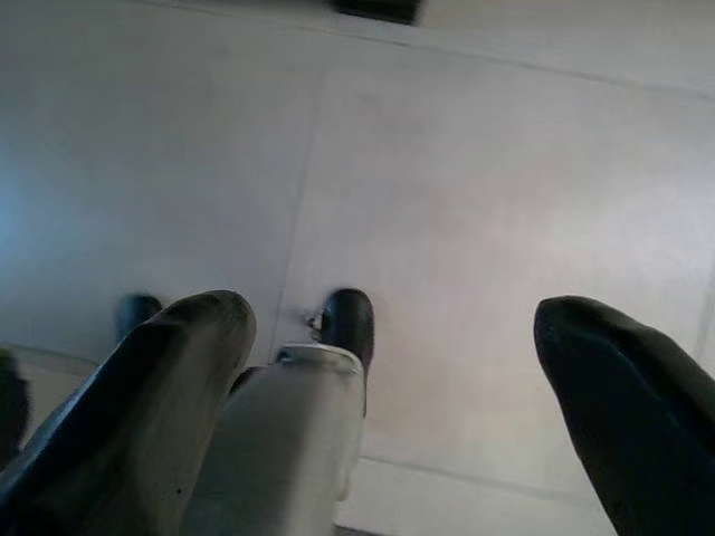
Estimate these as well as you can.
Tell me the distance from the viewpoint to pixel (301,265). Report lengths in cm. 63.3 centimeters
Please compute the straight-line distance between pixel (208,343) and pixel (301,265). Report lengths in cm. 55.5 centimeters
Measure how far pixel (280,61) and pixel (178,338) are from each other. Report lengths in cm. 61.3 centimeters
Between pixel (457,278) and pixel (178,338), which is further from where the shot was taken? Pixel (457,278)
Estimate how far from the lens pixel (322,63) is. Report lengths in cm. 60.4 centimeters
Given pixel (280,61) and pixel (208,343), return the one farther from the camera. Pixel (280,61)
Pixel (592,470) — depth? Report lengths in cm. 8.1 centimeters
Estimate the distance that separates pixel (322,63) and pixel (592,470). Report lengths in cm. 61.2 centimeters
